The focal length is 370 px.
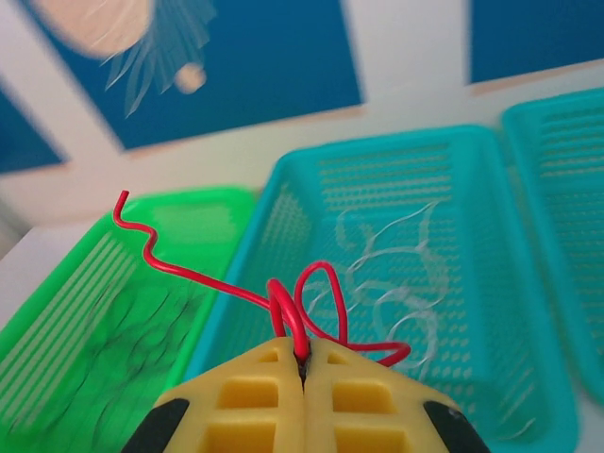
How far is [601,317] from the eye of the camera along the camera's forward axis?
32.7 cm

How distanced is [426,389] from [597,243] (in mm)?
420

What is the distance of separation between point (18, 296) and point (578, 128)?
86.5cm

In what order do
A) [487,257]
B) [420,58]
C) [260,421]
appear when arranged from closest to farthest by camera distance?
[260,421] < [487,257] < [420,58]

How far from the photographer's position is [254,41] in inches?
17.98

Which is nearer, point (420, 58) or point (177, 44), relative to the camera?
point (420, 58)

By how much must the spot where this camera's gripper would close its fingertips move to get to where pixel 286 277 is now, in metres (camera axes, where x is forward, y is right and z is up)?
(0.338, -0.017, -0.026)

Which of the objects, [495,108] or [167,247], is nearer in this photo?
[495,108]

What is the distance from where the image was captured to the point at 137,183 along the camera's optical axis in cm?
67.2

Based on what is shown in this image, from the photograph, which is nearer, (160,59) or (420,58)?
(420,58)

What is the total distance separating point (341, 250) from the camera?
1.566ft

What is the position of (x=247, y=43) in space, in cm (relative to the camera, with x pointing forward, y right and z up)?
(46.1, -6.5, 22.8)

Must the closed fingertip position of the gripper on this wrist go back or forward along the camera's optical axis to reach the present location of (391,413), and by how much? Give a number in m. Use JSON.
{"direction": "back", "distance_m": 0.032}

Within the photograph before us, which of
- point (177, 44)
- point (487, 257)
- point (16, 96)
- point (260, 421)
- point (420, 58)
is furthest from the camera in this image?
point (16, 96)

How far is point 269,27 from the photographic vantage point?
443 millimetres

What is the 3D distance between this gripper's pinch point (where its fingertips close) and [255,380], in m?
0.025

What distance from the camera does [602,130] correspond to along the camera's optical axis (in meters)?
0.406

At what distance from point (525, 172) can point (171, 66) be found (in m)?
0.448

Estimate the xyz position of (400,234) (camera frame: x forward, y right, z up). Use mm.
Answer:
(467, 126, -10)

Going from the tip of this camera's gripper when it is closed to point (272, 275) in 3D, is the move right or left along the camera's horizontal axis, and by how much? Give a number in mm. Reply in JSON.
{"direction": "left", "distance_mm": 32}

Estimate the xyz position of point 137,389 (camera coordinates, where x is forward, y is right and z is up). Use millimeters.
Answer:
(418, -185, -185)

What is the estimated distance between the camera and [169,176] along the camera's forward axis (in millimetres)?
643

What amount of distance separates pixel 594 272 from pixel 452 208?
15.9cm

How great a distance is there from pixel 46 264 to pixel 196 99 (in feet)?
1.442

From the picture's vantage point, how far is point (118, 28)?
0.478 meters

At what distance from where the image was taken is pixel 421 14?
0.402 meters

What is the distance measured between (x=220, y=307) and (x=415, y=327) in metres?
0.194
